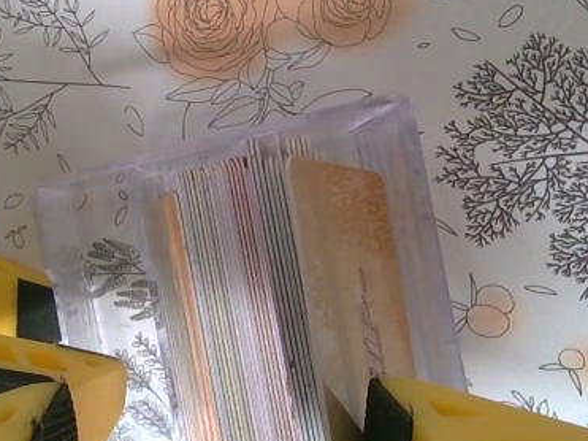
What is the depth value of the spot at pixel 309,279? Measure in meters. 0.124m
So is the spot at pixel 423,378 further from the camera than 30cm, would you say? nope
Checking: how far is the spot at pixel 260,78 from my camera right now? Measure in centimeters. 18.8cm
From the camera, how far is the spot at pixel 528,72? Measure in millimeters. 174mm
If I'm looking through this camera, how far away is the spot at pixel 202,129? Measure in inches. 7.6in
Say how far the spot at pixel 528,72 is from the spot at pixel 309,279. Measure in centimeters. 9.4cm
